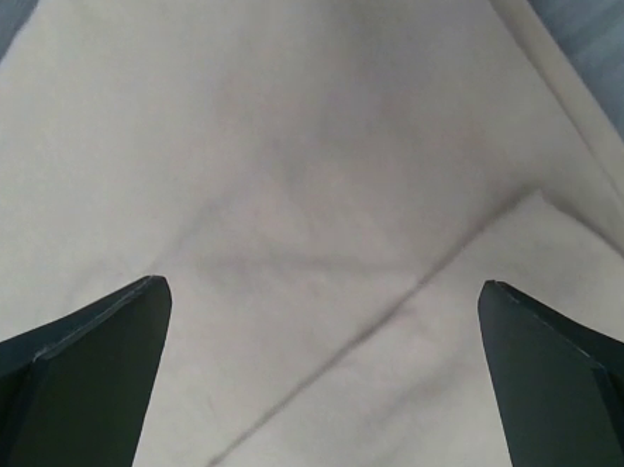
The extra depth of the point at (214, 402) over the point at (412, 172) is 3.3 inches.
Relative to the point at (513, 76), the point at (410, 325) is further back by 1.9 inches.
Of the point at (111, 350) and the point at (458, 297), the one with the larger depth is the point at (458, 297).
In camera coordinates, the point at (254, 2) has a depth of 7.6 inches.
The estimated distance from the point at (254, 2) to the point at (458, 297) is 5.1 inches.
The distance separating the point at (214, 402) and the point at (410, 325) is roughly 4.6 inches.
